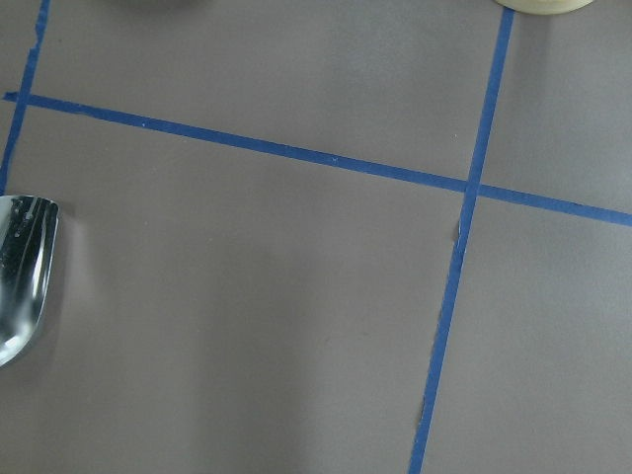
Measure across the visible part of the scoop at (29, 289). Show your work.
Physical size ≈ 12.6 cm
Endpoints: (29, 197), (29, 346)
Size in the image = 346 − 197 = 149 px
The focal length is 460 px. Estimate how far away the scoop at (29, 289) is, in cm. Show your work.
Depth = focal length × physical size / size in the image = 460 × 12.6 / 149 = 38.9 cm
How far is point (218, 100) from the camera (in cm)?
39.6
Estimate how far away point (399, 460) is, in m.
0.378
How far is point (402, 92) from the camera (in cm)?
39.0
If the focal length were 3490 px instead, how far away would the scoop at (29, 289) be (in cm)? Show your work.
Depth = focal length × physical size / size in the image = 3490 × 12.6 / 149 = 295.1 cm
